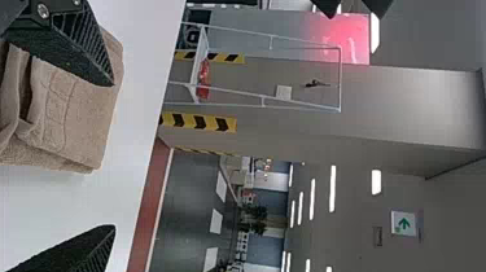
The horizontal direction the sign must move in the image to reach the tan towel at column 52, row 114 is left.
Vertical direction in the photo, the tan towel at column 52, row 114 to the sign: down.
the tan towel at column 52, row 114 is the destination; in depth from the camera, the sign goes closer
